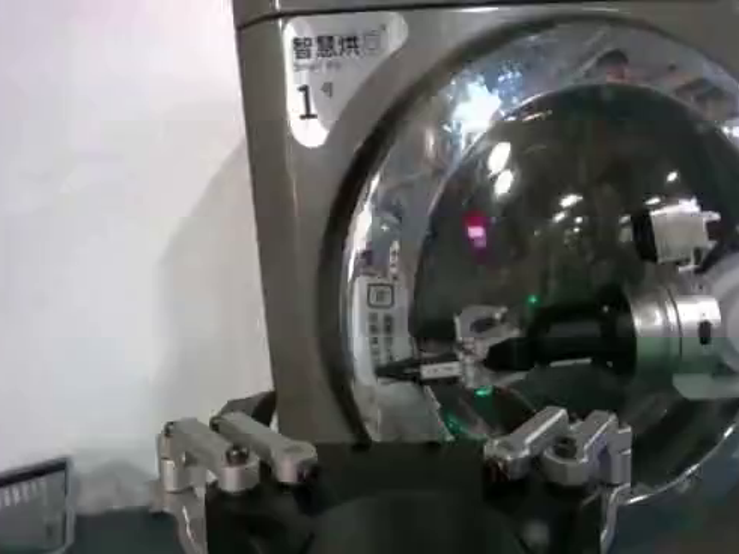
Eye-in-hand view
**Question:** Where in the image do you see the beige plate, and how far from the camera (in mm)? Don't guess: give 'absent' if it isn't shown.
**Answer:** absent

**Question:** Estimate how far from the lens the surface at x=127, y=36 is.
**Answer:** About 1143 mm.

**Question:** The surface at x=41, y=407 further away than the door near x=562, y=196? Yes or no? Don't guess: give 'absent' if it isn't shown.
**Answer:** Yes.

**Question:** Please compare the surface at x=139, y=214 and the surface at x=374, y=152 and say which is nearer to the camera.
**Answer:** The surface at x=374, y=152.

